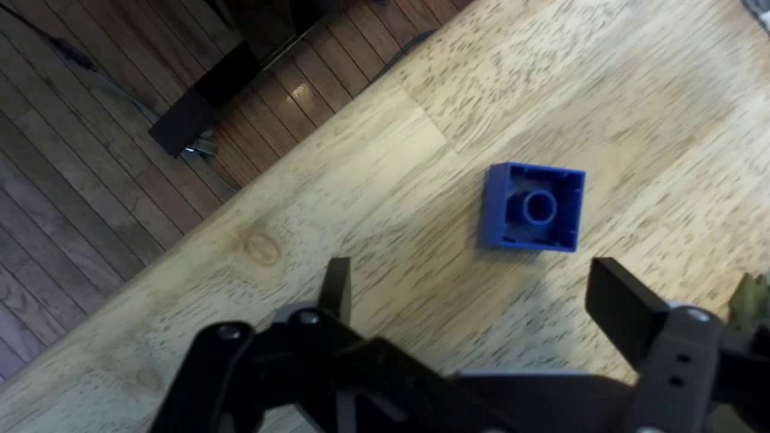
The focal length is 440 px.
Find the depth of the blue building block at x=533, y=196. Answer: Approx. 16.7 centimetres
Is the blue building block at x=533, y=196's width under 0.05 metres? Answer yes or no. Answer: Yes
